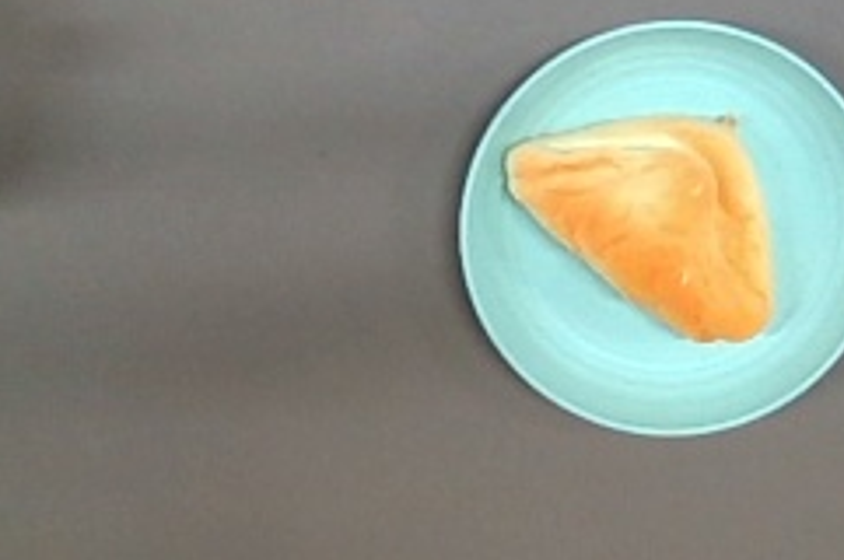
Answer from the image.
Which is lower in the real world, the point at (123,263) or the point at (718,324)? the point at (123,263)
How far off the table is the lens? about 636 mm
